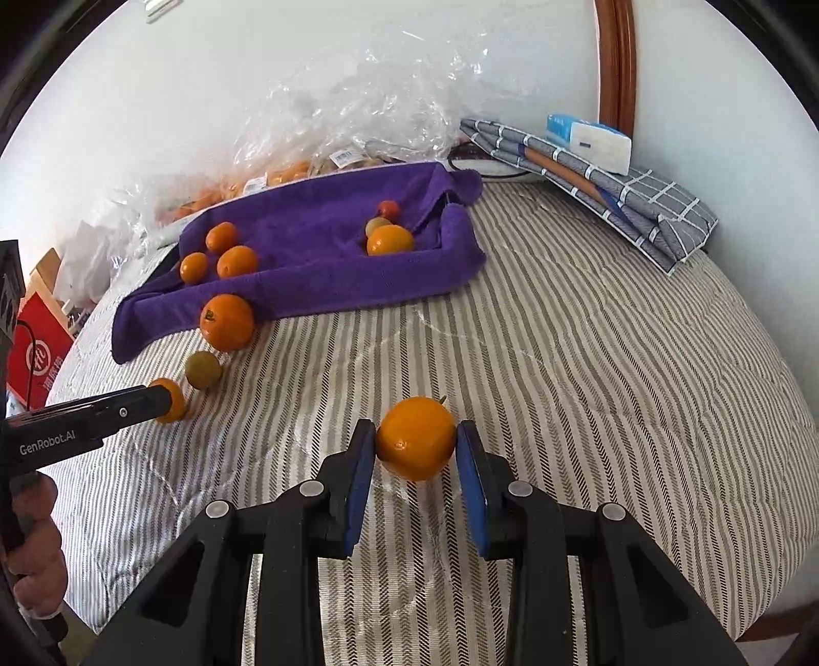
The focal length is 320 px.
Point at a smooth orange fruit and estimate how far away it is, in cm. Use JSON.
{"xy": [416, 433], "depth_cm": 11.0}
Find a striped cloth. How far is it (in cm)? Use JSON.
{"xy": [621, 382], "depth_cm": 15.7}
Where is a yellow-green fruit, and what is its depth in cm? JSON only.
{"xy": [203, 371], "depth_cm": 17.9}
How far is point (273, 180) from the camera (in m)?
0.389
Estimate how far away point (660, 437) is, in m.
0.131
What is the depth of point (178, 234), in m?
0.378
